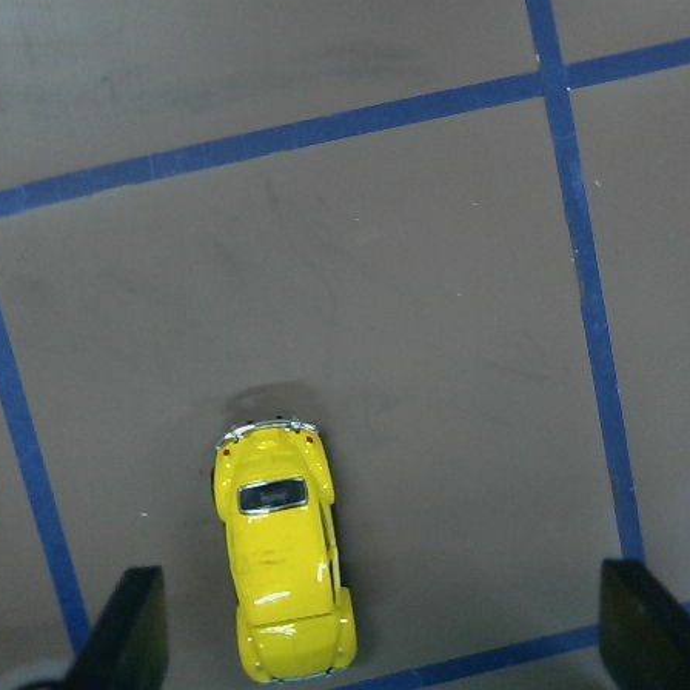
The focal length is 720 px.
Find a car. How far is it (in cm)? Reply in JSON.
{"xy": [271, 478], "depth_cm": 27.0}
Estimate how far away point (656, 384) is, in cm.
30.3
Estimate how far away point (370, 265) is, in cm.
29.0
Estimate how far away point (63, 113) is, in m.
0.28
